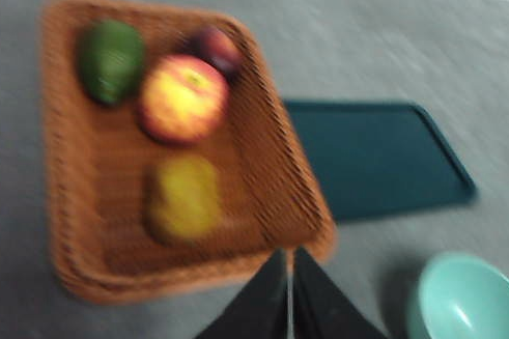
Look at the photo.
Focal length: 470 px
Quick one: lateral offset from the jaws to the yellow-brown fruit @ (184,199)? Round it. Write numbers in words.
left by eight centimetres
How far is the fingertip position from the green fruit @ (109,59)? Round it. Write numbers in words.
thirty-three centimetres
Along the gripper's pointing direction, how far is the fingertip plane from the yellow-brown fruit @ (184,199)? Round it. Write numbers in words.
twenty centimetres
